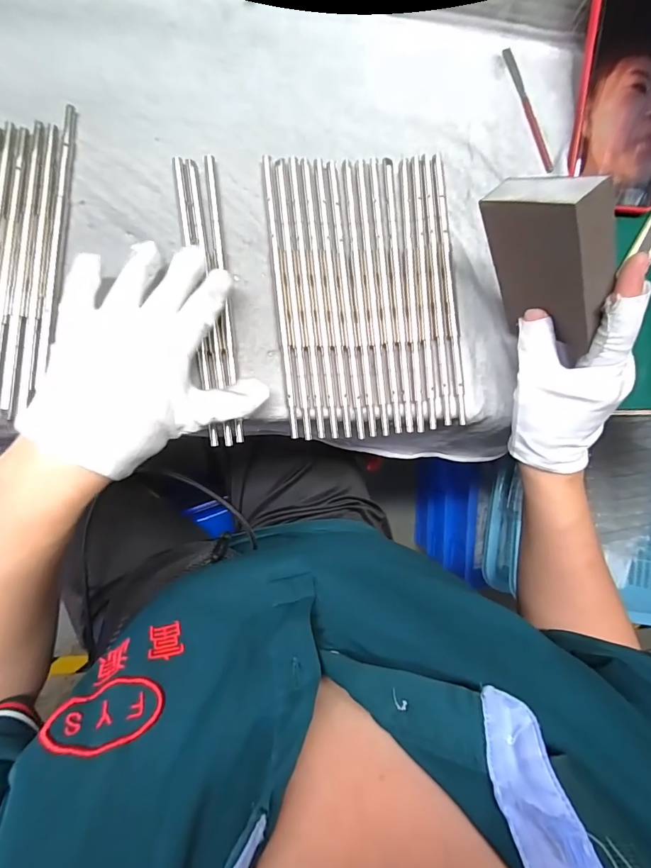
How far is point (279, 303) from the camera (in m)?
0.31
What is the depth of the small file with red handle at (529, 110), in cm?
34.2
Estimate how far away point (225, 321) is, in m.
0.30
